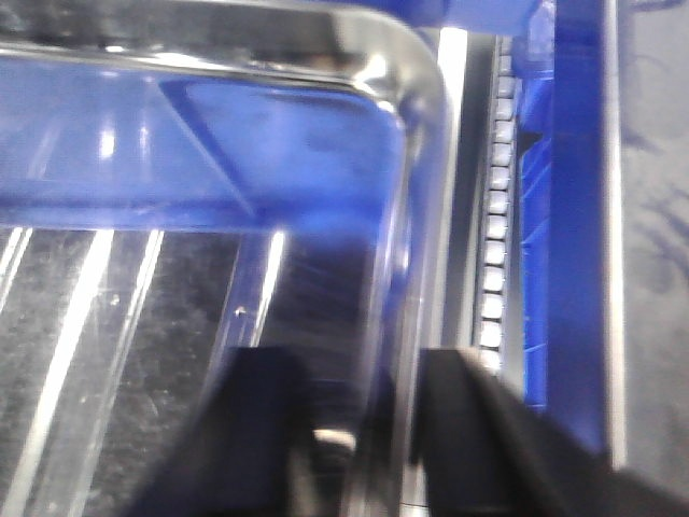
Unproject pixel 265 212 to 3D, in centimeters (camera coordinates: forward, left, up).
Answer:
(24.5, 3.7, 1.3)

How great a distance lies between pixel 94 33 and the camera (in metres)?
0.163

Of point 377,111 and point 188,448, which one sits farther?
point 377,111

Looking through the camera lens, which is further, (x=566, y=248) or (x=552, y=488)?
(x=566, y=248)

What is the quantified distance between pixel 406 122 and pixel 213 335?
143mm

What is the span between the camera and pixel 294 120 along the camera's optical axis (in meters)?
0.175

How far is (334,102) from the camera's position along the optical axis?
0.163 metres

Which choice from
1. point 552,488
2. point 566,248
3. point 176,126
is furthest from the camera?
point 176,126

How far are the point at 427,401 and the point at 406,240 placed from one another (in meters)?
0.051

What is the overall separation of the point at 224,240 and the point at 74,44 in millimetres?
112

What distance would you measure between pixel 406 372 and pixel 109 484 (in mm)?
185

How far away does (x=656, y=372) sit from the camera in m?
0.115

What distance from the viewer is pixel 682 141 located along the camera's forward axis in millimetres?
133

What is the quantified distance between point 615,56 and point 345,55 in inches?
2.89

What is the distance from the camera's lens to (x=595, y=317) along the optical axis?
124 millimetres

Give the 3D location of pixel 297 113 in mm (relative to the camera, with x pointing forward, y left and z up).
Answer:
(171, 15, 41)

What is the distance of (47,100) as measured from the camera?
181mm

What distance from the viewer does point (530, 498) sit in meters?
0.069

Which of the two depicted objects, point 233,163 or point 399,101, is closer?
point 399,101

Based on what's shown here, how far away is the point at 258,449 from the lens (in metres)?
0.080

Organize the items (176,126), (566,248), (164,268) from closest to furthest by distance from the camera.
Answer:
1. (566,248)
2. (176,126)
3. (164,268)

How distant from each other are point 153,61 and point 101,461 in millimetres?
174

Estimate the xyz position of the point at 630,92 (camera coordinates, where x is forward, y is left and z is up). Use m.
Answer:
(0.141, -0.075, 0.039)
